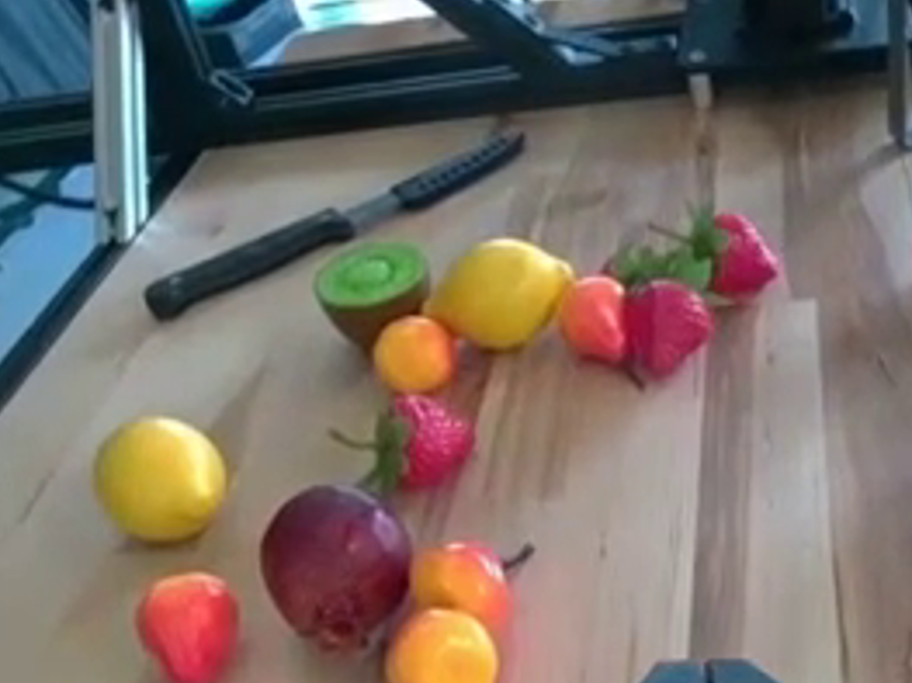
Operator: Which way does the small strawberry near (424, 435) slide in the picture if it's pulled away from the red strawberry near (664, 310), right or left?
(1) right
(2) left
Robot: (2)
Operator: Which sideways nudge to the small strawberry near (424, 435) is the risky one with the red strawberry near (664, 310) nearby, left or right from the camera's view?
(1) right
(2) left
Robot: (1)
